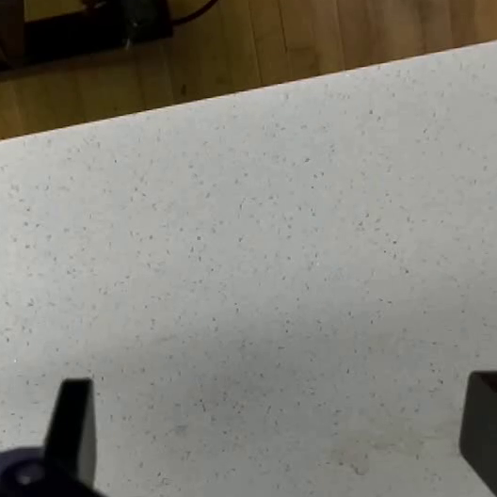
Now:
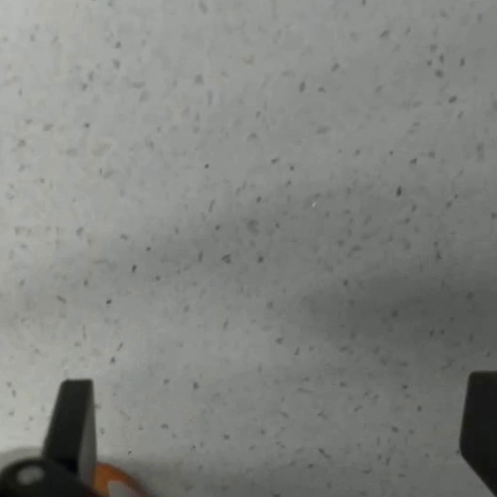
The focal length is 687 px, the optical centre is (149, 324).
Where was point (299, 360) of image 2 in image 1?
out of view
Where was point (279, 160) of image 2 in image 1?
[14, 414]
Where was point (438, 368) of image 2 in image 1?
out of view
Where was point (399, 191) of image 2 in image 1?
hidden
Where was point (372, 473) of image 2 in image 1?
out of view
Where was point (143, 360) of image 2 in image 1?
out of view
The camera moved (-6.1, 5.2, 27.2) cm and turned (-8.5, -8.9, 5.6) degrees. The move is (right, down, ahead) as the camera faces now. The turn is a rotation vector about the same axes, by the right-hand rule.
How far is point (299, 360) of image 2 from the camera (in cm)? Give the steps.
Match in image 1: out of view, so can't triangulate
Estimated depth ≈ 26.2 cm
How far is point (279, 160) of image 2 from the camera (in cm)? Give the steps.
Match in image 1: (14, 414)
Lens distortion: small
With the camera's turn undone = (14, 414) rotated by (8.5, 8.9, -5.6) degrees = (127, 318)
Shift in y = 318 − 160 = 158 px
Pixels from centre = 318 − 324 = -6 px
Depth = (focal length × move down − pixels from centre × move ahead) / shift = (687 × 5.2 − (-6) × 27.2) / 158 = (3572.4 − (-163.2)) / 158 = 3735.6 / 158 = 23.6 cm
